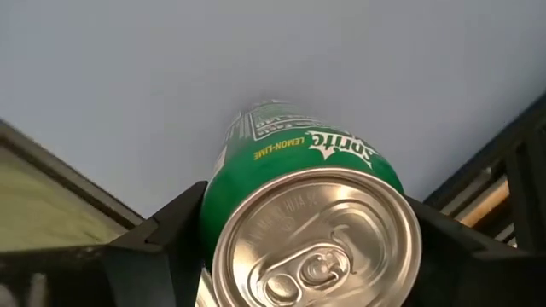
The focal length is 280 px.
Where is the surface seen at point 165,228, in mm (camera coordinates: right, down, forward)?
(-28, 18, 69)

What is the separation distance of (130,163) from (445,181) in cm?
17.8

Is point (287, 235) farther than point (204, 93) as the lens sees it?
No

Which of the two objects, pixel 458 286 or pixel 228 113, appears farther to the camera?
pixel 228 113

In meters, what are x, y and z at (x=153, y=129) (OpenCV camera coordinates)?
(-0.065, -0.014, 0.145)

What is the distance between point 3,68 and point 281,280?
16.4cm

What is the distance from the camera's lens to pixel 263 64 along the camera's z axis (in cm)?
14.2

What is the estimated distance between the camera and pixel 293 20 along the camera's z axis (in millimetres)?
138

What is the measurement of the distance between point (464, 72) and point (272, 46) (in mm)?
106

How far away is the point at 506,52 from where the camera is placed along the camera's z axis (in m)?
0.149

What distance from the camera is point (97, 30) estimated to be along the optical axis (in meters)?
0.132

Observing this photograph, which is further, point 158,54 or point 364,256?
point 158,54

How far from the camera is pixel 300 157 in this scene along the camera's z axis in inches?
2.66

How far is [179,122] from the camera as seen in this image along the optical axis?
0.475 ft

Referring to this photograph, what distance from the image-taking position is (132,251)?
2.11 inches

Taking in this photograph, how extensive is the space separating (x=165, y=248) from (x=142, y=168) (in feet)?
0.333

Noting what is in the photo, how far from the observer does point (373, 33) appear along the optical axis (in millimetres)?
142

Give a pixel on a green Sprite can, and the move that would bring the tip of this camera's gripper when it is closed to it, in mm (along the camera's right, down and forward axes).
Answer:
(308, 170), offset (-3, -15, -44)
